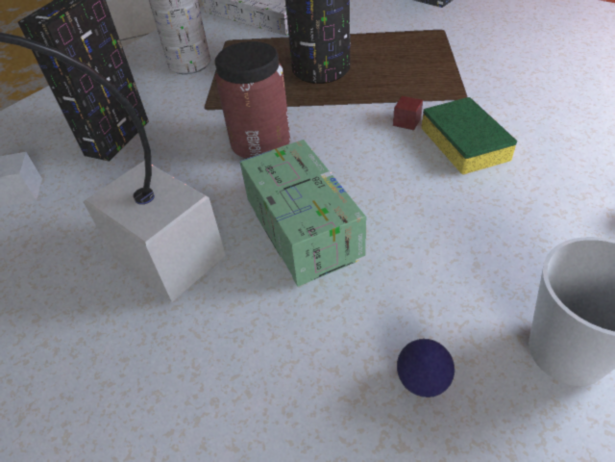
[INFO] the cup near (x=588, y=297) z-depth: 39 centimeters
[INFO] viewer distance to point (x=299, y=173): 48 centimeters
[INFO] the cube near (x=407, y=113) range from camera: 60 centimeters
